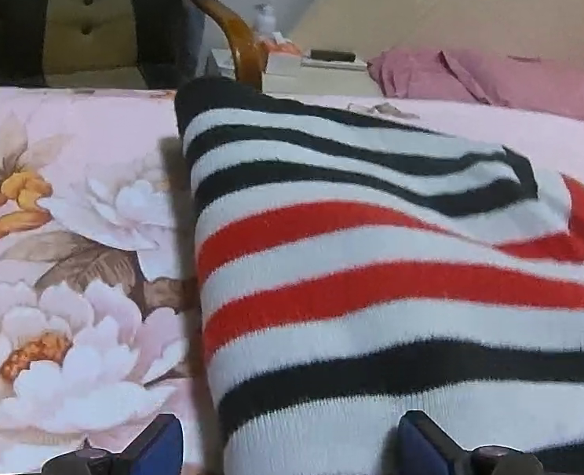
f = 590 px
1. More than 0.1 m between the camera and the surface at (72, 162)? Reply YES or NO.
YES.
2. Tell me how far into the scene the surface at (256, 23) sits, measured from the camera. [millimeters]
1564 mm.
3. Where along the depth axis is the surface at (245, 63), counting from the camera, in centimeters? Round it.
109 cm.
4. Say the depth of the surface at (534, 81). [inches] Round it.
64 in.
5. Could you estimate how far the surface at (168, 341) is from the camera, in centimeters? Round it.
22 cm.
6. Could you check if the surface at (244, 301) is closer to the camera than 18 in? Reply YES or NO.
YES.
